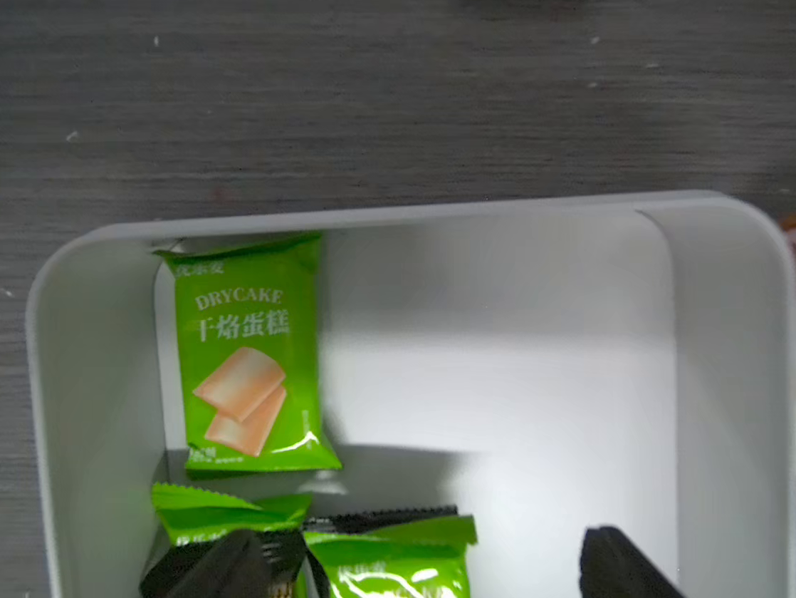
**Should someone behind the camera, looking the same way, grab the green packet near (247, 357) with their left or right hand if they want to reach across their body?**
right

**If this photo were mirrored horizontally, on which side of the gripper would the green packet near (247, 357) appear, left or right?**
right

